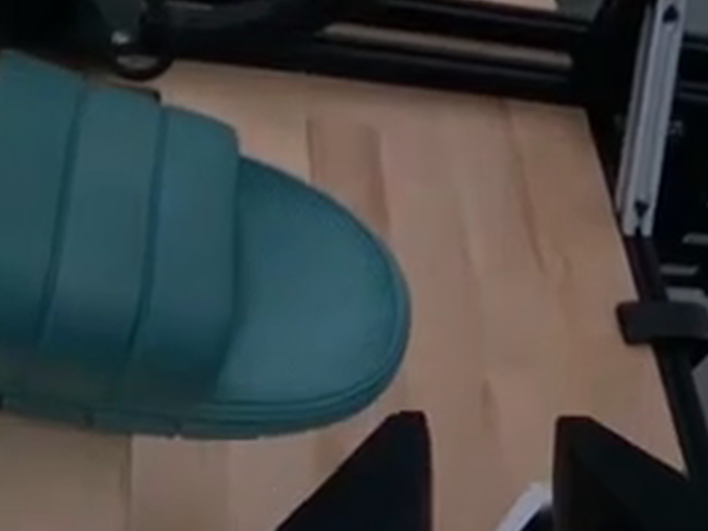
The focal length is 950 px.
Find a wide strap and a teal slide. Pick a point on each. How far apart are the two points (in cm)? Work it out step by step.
Wide strap: at (89, 309), depth ≈ 24.6 cm
Teal slide: at (51, 262), depth ≈ 24.2 cm
Gap in the image plane ≈ 1.5 cm
Depth gap = 24.6 − 24.2 = 0.4 cm
Total distance = √(gap in the image plane² + depth gap²) = √(1.5² + 0.4²) = 1.6 cm
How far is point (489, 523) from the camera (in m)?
0.459
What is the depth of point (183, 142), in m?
0.284
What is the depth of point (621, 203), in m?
0.603
